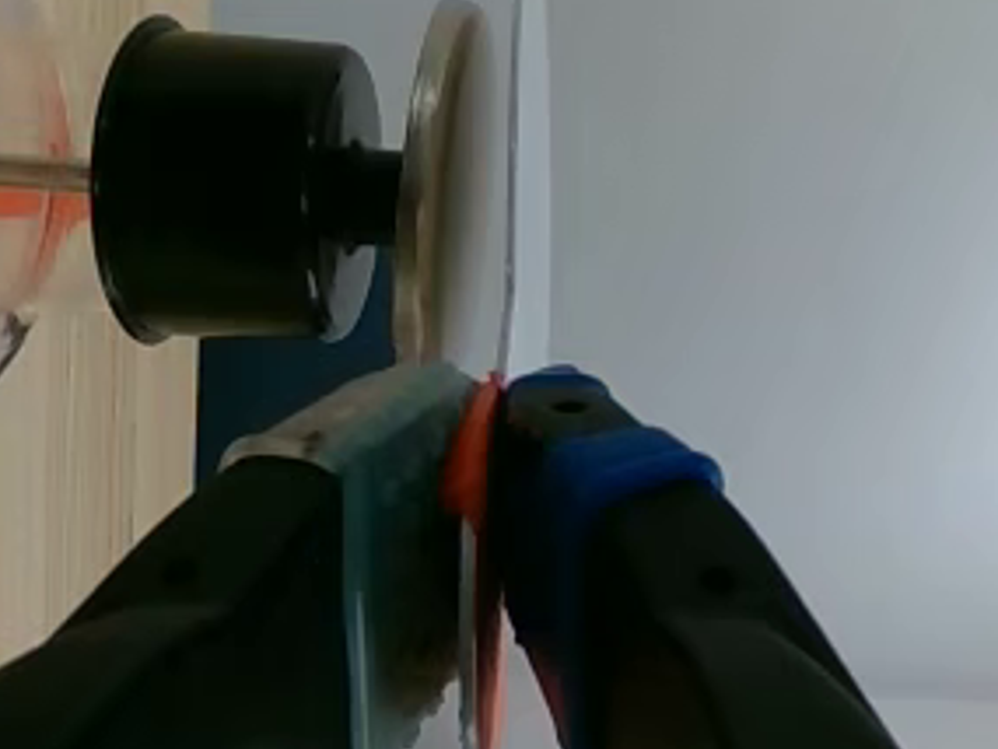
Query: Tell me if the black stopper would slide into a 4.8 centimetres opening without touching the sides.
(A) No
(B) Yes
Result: (B)
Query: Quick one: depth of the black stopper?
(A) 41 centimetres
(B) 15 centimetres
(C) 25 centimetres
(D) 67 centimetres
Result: (B)
